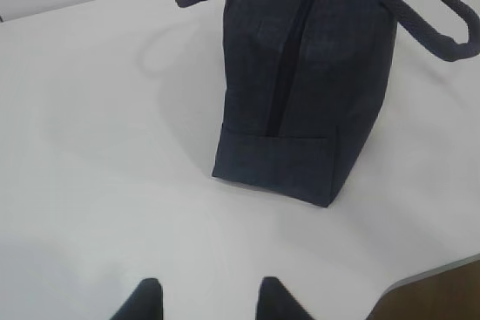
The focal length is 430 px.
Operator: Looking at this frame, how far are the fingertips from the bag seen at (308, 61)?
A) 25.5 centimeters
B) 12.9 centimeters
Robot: A)
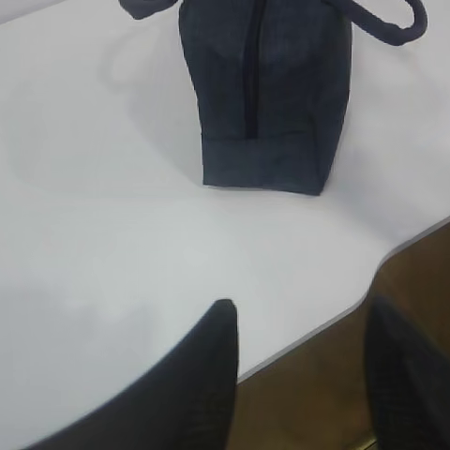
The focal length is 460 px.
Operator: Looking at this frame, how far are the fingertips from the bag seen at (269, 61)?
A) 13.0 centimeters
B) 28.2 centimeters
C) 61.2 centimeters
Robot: B)
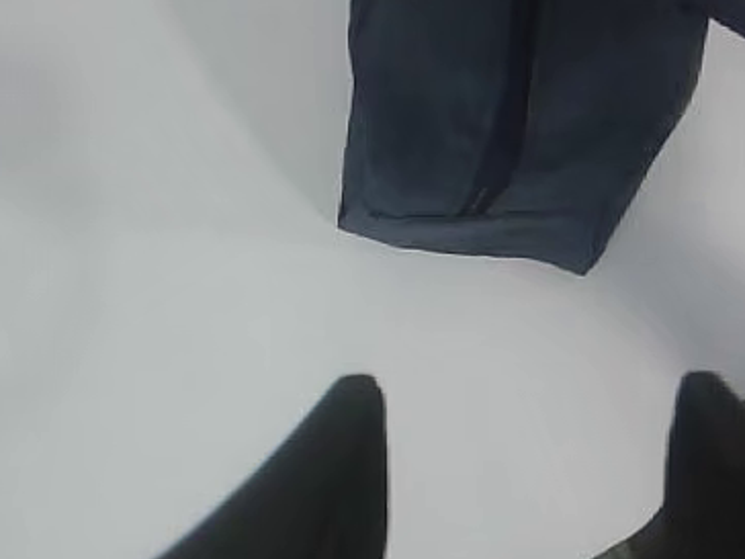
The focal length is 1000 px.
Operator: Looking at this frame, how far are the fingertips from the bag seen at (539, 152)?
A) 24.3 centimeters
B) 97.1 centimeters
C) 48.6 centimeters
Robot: A)
